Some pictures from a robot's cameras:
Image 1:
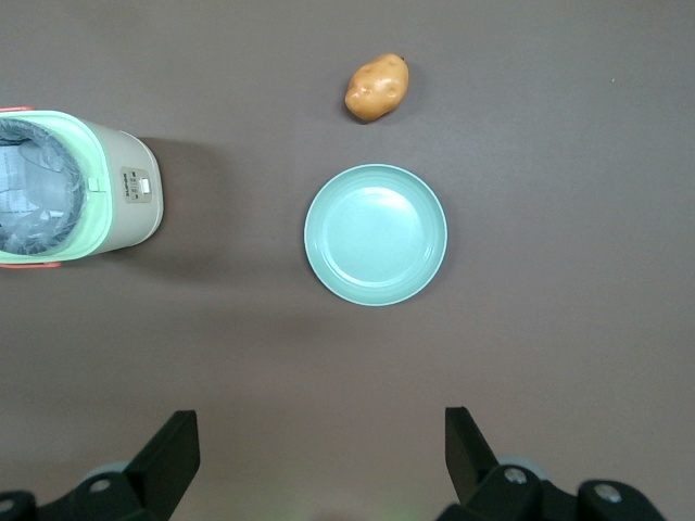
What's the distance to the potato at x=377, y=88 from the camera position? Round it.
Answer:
53 centimeters
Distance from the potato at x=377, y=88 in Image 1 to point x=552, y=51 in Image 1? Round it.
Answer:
25 centimeters
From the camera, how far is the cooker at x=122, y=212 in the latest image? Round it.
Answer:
48 centimeters
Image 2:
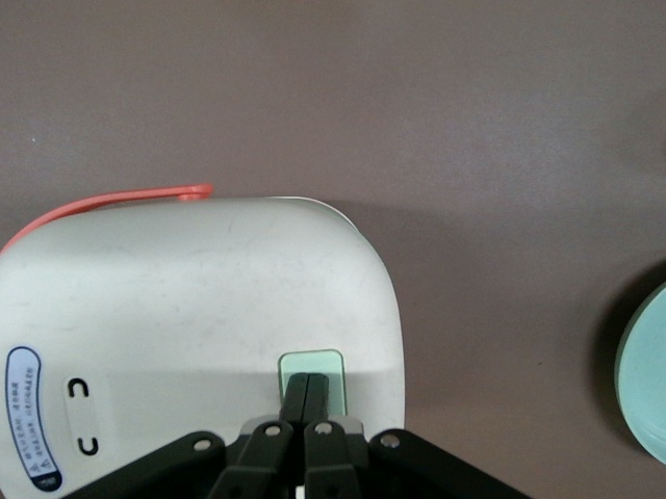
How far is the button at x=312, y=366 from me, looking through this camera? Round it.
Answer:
16 centimeters
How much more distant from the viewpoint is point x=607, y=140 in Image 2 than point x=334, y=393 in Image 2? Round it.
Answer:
16 centimeters
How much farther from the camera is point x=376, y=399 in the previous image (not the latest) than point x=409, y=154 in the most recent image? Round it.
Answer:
32 centimeters
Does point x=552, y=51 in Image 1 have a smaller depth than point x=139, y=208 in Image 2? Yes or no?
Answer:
no
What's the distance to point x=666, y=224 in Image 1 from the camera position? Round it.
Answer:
59 centimeters
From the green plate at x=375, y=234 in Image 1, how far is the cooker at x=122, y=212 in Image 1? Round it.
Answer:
32 centimeters
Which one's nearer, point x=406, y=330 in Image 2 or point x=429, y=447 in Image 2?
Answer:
point x=429, y=447 in Image 2
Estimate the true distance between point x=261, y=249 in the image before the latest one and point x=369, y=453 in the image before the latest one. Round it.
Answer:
36 centimeters
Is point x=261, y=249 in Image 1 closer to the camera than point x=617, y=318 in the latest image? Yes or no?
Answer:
no
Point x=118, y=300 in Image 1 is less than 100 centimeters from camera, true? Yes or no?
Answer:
yes
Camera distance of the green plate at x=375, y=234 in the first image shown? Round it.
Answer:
60 centimeters
